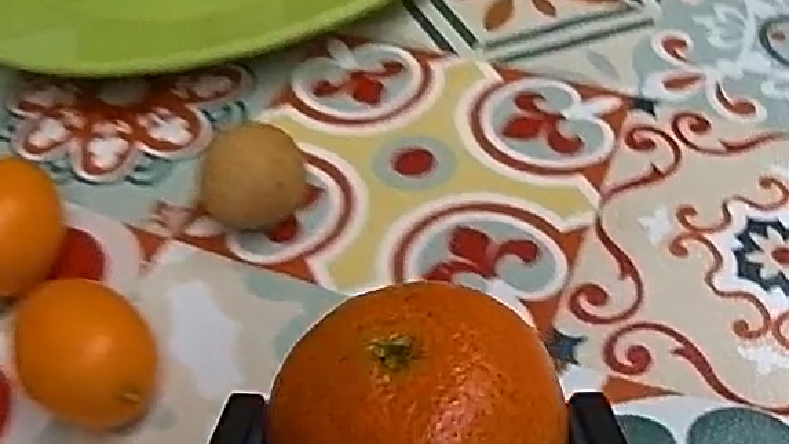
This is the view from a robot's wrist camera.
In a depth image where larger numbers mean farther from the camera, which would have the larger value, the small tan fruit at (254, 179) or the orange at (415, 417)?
The small tan fruit
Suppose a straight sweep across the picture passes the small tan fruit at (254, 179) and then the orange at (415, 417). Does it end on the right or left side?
Right
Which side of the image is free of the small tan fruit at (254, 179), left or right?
Right
